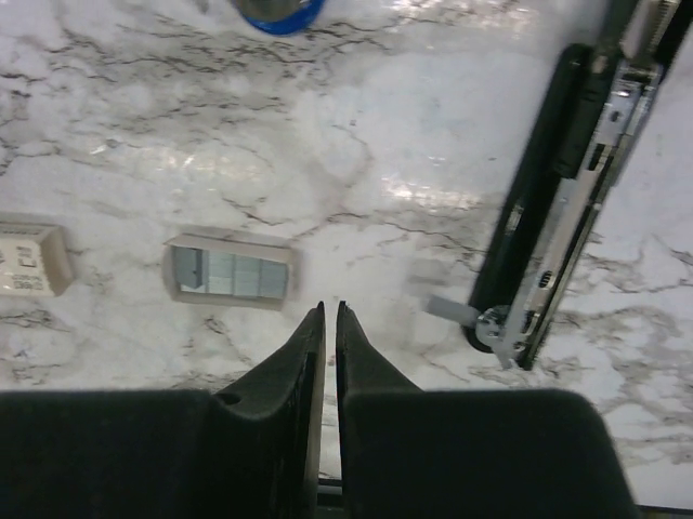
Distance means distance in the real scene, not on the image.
A straight line from the spot at (69, 325) to the spot at (404, 149) would be 0.197 meters long.
From where the picture was taken, the spot at (404, 149) is about 0.186 meters away.
Relative to the camera, the spot at (69, 325) sits at a depth of 0.226 meters.
